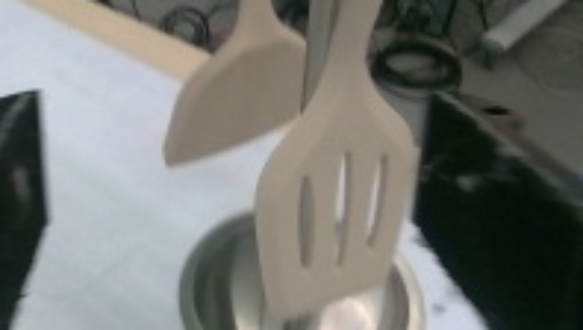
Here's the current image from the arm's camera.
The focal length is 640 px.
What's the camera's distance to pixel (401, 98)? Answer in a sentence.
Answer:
The range from the camera to pixel (401, 98) is 163.6 cm.
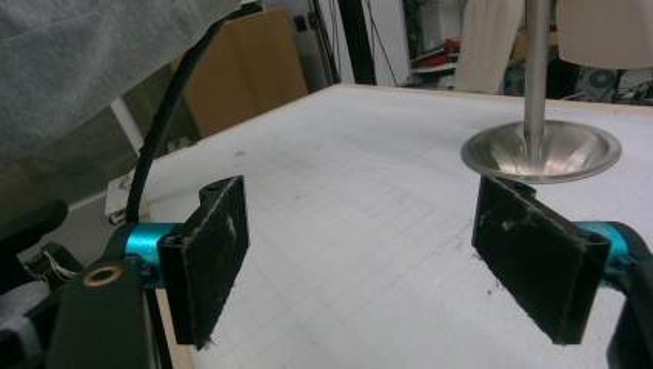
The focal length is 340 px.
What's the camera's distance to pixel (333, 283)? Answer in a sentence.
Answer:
The range from the camera to pixel (333, 283) is 26.8 cm.
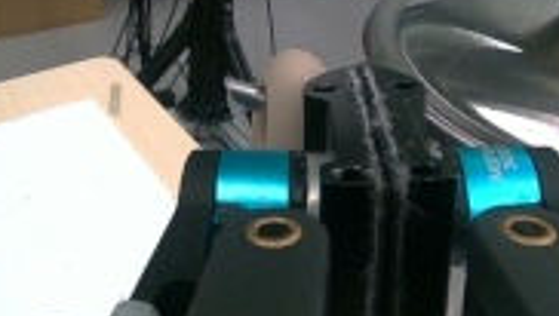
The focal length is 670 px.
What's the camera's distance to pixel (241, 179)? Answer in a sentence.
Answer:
The range from the camera to pixel (241, 179) is 9.0 cm.
